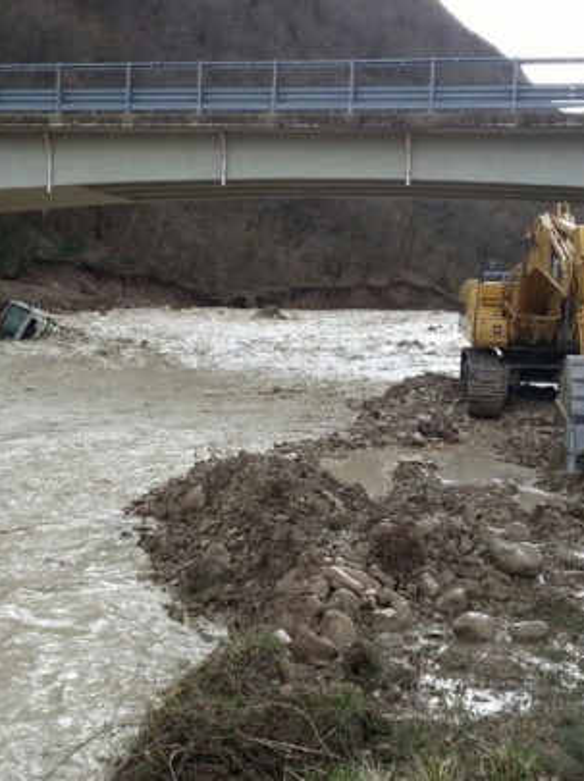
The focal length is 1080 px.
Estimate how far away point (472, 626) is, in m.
7.207
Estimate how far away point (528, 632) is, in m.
7.188
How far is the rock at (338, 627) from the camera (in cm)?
685.5
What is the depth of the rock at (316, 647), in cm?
655.5
